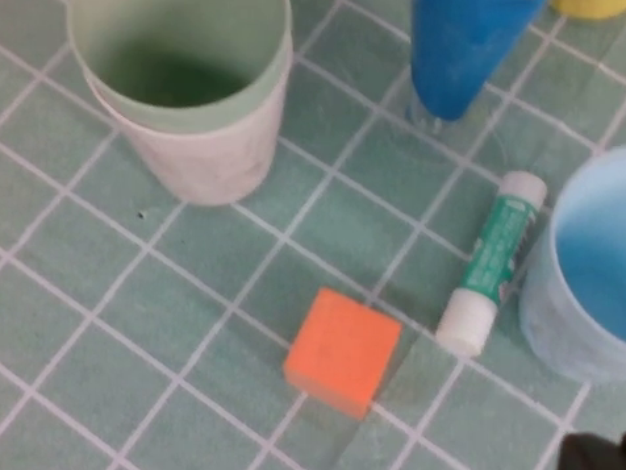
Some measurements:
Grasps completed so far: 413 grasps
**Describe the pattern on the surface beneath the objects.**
It has a grid of pale lines dividing it into green tiles.

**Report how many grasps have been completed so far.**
413 grasps

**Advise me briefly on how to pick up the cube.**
Grip it by two opposite sides.

**How far apart, point to point, are the orange cube at (342, 353) and the white-and-green glue stick at (491, 263) in m?**
Roughly 0.091 meters in a straight line.

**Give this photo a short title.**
Cups and small items on tiles

**Determine the length of the white-and-green glue stick at (491, 263). Give it in m.**
That's around 0.093 meters.

**Estimate the white-and-green glue stick at (491, 263)'s real width, not how big it looks in the image. Give it in m.**
Something like 0.020 meters.

